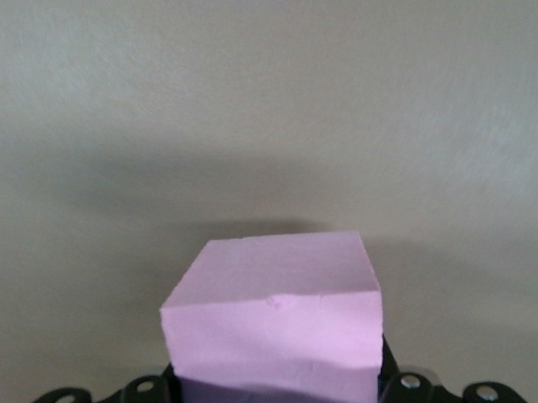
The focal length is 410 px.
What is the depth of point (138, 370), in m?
0.224
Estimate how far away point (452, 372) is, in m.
0.216
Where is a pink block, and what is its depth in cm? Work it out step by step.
Pixel: (272, 318)
Opposite edges: (165, 337), (381, 337)
Apparent span = 381 - 165 = 216 px
Real span: about 6.1 cm
Depth = focal length * real span / apparent span = 410 * 6.1 / 216 = 11.6 cm
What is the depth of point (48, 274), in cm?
22.3
